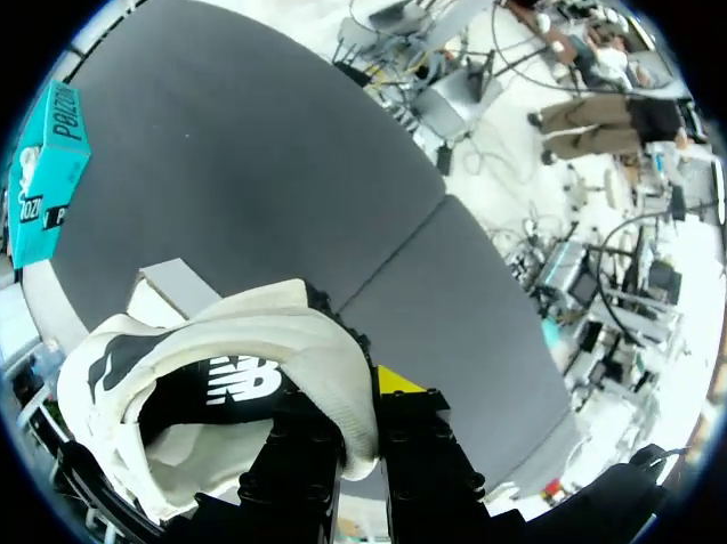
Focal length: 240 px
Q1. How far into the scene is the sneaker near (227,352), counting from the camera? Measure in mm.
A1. 78mm

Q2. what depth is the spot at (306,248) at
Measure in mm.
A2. 328mm

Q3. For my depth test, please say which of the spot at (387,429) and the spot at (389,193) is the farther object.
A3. the spot at (389,193)

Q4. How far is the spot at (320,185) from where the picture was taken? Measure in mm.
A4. 317mm

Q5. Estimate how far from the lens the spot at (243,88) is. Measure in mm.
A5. 259mm

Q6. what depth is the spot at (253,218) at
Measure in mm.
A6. 305mm

